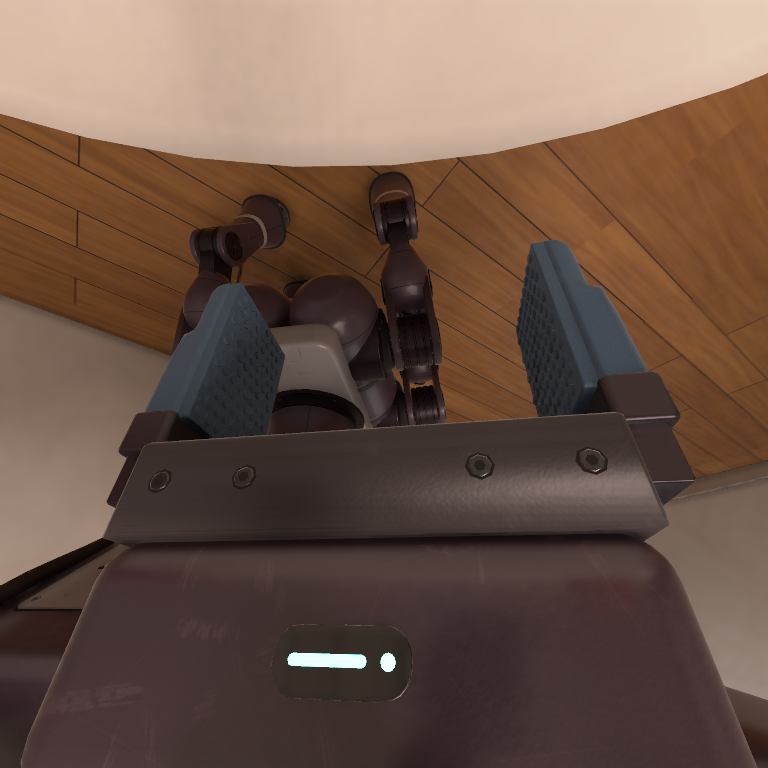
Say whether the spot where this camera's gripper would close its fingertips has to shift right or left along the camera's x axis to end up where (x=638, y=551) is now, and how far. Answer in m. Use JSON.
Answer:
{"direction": "right", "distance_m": 0.035}

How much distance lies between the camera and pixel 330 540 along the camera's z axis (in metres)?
0.06

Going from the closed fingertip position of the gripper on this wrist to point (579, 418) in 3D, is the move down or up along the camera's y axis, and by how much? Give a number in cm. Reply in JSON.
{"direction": "down", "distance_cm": 3.3}

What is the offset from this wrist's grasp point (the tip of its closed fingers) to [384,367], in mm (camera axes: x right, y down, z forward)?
(0, -2, 505)

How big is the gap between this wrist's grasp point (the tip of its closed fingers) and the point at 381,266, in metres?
1.05

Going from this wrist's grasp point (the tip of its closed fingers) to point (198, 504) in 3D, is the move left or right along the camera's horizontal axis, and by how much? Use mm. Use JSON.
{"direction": "left", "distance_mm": 35}

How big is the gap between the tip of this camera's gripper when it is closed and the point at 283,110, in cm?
11.8

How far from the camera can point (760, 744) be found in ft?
0.53

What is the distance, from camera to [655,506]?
5.4cm

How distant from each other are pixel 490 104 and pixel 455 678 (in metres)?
0.21

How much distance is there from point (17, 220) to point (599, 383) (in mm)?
1511

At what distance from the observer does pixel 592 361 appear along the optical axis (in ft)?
0.26

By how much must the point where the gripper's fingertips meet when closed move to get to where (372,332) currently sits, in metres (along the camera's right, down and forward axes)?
(-0.020, -0.059, 0.482)

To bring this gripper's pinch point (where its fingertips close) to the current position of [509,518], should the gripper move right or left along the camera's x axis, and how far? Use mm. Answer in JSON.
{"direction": "right", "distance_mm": 18}

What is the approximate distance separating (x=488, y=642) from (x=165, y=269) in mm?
1369

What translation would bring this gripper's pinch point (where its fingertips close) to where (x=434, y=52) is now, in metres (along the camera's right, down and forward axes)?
(0.020, -0.111, 0.023)

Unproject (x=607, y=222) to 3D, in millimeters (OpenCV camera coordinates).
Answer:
(608, -439, 996)

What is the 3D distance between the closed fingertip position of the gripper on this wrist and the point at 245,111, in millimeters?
127

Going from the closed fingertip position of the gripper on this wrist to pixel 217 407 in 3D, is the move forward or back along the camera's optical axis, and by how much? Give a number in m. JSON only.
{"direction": "back", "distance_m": 0.028}

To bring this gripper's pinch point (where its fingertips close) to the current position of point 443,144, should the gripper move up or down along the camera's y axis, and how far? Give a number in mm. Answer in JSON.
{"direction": "up", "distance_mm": 95}
